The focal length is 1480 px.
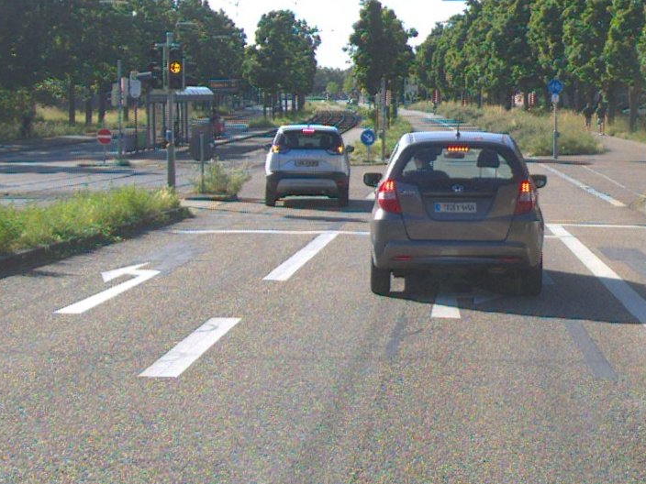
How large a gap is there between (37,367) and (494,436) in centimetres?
349

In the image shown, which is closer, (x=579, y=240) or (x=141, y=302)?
(x=141, y=302)

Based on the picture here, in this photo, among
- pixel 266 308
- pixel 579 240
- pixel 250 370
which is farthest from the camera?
pixel 579 240

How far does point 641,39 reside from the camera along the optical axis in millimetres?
63937

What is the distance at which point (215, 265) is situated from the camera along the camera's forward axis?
1717cm

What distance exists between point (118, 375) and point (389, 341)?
2275 mm

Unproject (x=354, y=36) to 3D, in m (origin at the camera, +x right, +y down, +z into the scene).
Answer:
(1.43, -8.93, 67.33)

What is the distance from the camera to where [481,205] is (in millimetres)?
13739

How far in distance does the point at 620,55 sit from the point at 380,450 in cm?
7027

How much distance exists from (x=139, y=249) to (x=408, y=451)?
41.7 feet

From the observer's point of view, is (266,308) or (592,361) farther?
(266,308)

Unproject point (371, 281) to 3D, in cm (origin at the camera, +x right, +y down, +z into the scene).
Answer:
(49, 39, 1526)

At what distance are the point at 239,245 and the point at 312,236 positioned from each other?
2067mm

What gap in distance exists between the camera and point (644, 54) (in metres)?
63.4

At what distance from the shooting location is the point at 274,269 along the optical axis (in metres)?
16.7

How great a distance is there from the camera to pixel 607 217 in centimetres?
2740

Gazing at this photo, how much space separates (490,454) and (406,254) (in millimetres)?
6643

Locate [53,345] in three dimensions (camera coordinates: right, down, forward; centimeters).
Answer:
(-189, 69, 1086)

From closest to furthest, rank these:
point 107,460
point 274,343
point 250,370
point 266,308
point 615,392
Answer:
point 107,460
point 615,392
point 250,370
point 274,343
point 266,308

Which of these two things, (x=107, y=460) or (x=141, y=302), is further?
(x=141, y=302)

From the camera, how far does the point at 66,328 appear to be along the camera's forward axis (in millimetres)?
11658

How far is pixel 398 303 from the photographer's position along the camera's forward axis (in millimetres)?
13501

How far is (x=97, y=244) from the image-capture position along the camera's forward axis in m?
20.0
